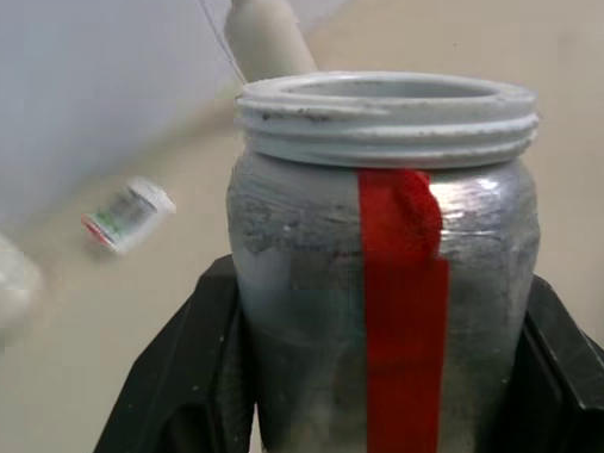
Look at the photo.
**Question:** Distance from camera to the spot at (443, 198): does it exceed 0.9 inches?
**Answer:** Yes

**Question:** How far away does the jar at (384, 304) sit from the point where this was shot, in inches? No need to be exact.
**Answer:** 2

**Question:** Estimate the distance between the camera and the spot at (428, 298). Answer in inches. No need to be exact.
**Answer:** 2

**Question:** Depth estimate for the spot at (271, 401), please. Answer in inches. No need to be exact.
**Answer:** 3

